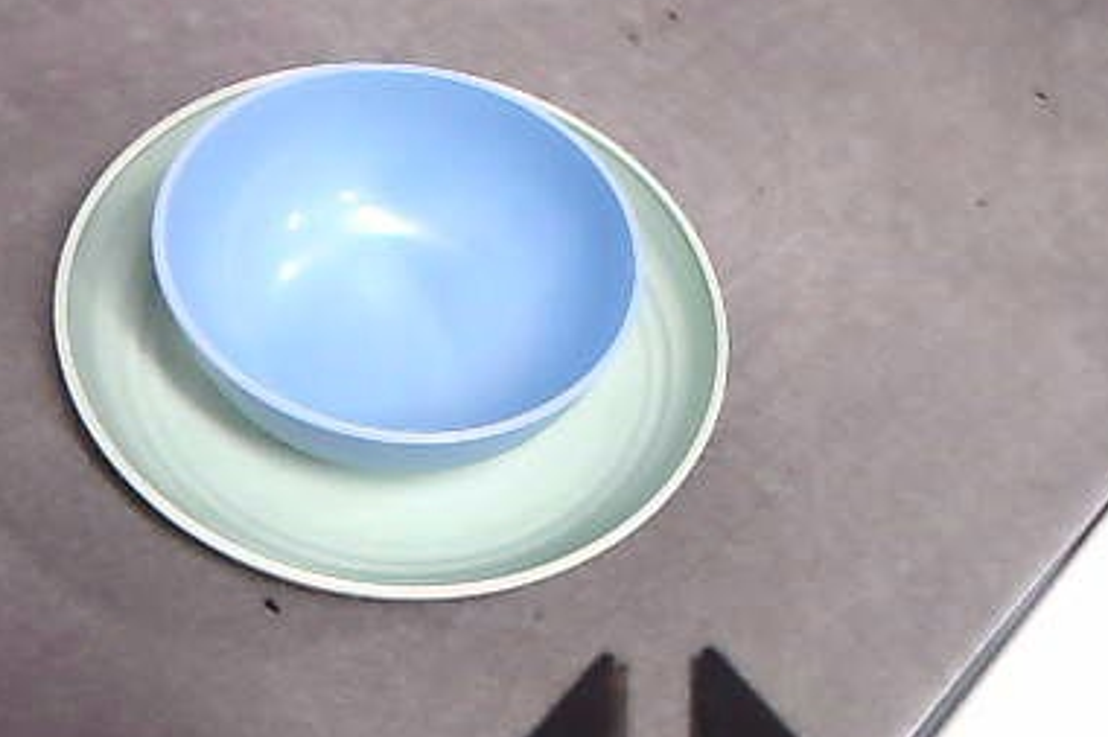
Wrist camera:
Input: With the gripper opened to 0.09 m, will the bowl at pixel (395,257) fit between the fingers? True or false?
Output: false
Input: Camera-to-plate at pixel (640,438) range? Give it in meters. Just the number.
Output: 0.417
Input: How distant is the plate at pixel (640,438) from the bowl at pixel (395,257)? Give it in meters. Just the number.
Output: 0.104
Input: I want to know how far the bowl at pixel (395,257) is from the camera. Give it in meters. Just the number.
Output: 0.442
